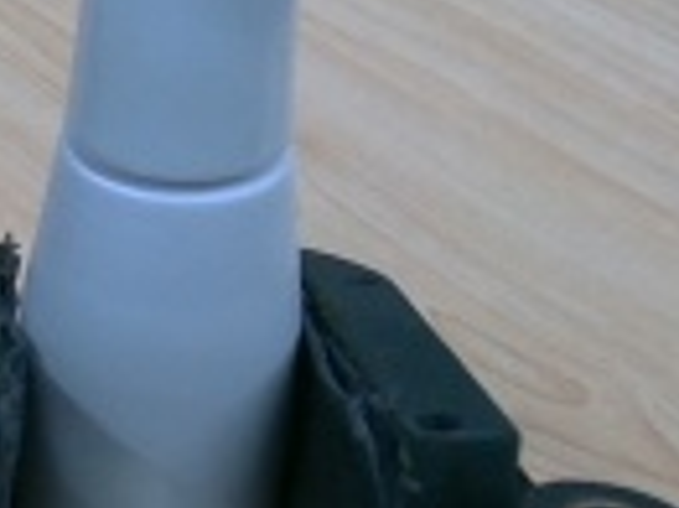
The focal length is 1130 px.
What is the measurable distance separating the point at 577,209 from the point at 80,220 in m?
0.22

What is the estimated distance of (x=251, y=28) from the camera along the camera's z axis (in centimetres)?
7.9

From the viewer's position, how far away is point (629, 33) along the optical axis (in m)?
0.33

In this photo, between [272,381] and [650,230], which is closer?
[272,381]

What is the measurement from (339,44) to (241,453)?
0.23m

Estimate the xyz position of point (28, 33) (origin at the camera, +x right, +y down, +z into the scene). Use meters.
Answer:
(-0.081, -0.059, 0.289)

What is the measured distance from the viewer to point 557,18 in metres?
0.33

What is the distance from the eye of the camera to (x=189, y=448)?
3.45 inches

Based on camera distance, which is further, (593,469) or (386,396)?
(593,469)

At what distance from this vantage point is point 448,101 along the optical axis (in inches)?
11.98

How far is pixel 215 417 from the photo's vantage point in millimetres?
88

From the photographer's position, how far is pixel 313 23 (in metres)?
0.31

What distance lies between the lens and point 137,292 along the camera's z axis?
0.271 ft

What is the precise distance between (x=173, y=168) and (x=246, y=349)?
0.052 feet

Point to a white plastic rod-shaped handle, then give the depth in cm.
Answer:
(168, 292), 8.3 cm

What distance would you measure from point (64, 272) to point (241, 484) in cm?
2.3

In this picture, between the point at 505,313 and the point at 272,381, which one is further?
the point at 505,313

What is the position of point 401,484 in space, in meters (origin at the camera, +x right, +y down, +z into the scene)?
(0.004, 0.015, 0.076)
